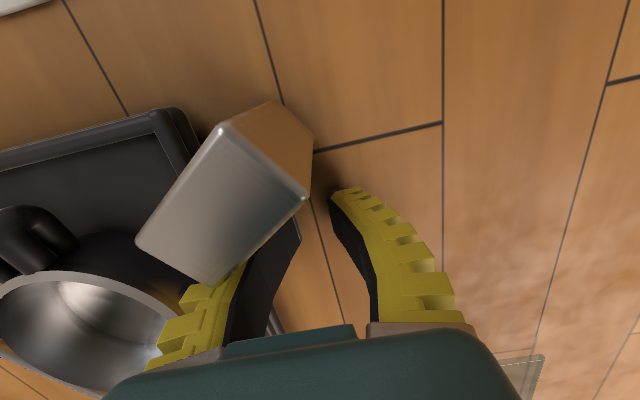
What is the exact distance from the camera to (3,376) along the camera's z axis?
227 millimetres

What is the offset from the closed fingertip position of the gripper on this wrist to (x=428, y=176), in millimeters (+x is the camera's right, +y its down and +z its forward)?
(68, -26, 1)

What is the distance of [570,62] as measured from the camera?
4.53 inches

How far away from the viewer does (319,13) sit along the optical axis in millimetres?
105

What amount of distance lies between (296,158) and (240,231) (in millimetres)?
27

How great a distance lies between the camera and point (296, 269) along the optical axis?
0.17 metres

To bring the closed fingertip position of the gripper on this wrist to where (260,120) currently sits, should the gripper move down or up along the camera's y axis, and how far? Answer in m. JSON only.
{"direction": "up", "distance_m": 0.036}

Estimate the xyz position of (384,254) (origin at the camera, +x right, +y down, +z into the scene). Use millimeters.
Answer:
(22, 18, 80)

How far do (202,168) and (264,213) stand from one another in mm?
18

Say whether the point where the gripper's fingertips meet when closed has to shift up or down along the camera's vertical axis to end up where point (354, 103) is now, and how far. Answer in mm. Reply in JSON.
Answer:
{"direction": "up", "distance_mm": 61}

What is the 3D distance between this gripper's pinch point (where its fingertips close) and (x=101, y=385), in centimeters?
16.4

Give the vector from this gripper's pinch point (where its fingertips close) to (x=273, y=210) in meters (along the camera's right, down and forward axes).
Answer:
(-0.008, -0.009, -0.079)

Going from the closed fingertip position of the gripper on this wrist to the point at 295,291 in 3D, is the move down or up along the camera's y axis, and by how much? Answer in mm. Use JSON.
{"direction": "down", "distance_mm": 58}

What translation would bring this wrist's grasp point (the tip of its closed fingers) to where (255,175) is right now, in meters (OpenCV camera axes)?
(-0.011, -0.018, -0.084)

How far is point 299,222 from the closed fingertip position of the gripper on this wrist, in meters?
0.02

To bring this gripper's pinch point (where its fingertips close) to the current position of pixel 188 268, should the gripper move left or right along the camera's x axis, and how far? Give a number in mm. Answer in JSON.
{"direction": "left", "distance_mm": 34}

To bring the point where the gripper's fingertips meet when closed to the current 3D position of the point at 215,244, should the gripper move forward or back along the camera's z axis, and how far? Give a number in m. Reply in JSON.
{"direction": "back", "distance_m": 0.075}

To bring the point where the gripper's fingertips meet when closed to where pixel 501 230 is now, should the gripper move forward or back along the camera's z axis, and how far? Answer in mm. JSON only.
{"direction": "forward", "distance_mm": 18}

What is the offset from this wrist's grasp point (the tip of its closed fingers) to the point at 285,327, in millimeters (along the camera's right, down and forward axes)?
(-25, 95, 60)
